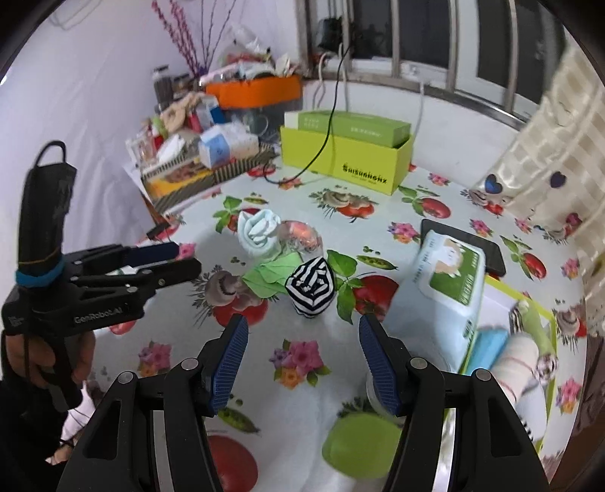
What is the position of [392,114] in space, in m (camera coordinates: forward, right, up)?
(0.461, 0.223, 0.351)

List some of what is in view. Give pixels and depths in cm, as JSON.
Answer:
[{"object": "table", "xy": [310, 382], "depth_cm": 20.0}, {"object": "folded green cloth", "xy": [273, 276], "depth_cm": 28.4}, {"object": "black-and-white striped sock roll", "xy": [311, 288], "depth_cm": 24.8}]

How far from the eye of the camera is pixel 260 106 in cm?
52.6

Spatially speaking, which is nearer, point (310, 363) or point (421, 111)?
point (310, 363)

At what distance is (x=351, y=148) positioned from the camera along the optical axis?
1.304 feet

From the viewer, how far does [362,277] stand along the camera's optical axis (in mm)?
286

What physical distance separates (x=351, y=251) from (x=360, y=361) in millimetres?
153

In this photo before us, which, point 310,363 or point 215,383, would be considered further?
point 310,363

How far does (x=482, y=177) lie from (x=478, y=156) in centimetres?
5.0

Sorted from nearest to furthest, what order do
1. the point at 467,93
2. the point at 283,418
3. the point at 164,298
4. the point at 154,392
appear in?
1. the point at 154,392
2. the point at 283,418
3. the point at 164,298
4. the point at 467,93

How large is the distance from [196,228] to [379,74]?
554 mm

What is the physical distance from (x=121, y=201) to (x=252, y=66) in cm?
87.4

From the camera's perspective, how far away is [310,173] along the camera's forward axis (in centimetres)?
48.4

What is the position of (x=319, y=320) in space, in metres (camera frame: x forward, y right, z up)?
(0.248, 0.019, -0.069)

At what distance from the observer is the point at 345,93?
0.507 m

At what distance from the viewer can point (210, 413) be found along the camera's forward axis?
0.061 meters

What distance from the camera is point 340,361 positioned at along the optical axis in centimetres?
21.3

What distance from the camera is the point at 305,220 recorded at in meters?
0.368
